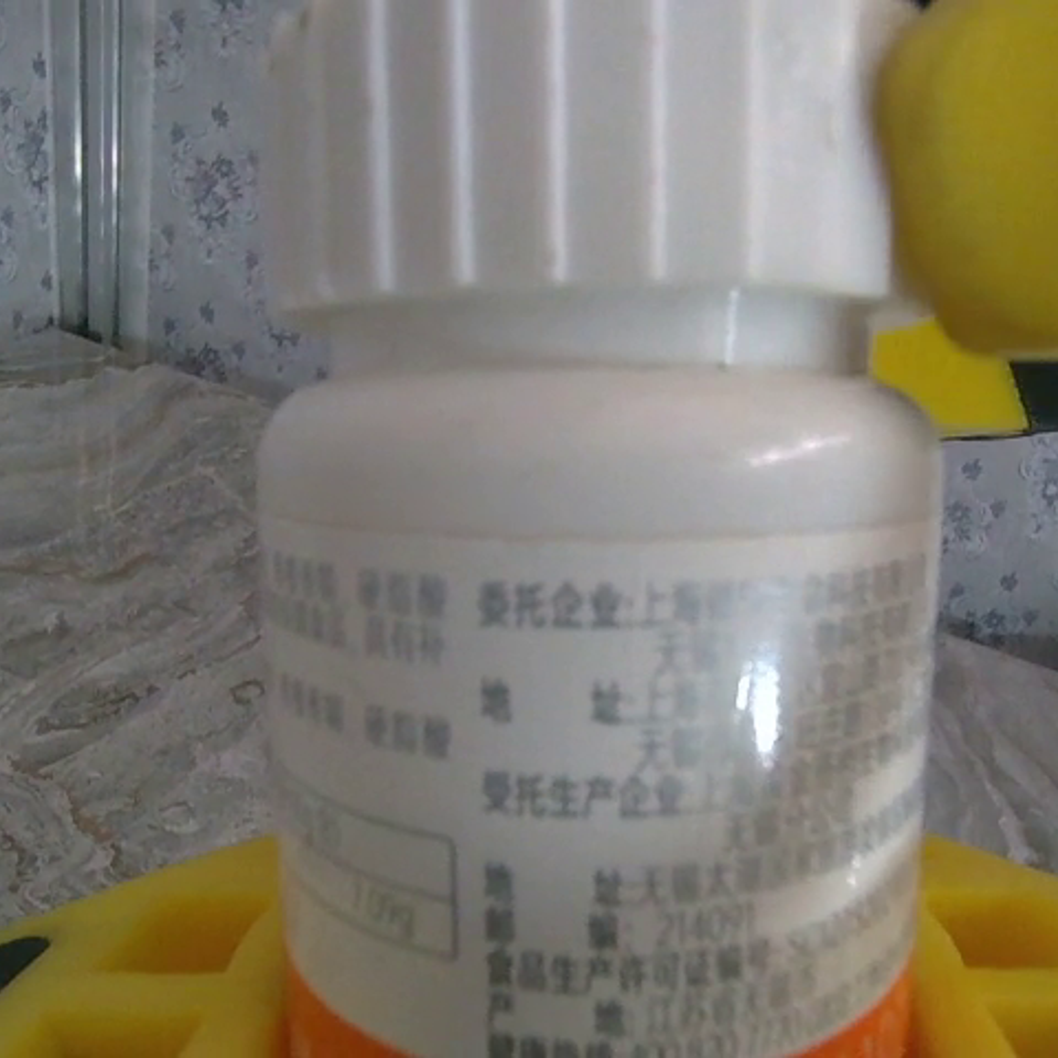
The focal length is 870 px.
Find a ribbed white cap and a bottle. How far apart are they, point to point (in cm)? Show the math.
Ribbed white cap: pixel (468, 144), depth ≈ 4.5 cm
Bottle: pixel (600, 527), depth ≈ 4.5 cm
Gap in the image plane ≈ 2.1 cm
Depth gap = 4.5 − 4.5 = 0.0 cm
Distance = √(gap in the image plane² + depth gap²) = √(2.1² + 0.0²) = 2.1 cm
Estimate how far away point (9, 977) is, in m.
0.06
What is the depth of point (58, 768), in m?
0.28
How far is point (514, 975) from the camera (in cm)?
4.9
